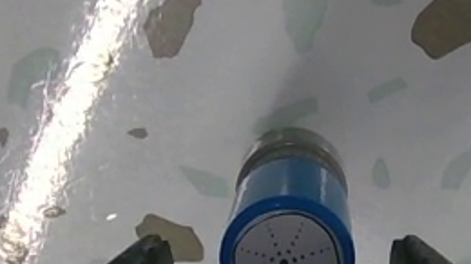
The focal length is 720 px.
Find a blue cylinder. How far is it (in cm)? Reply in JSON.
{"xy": [285, 248], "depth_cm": 14.2}
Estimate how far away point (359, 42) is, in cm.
18.9
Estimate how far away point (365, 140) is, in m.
0.196
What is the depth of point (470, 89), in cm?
19.2
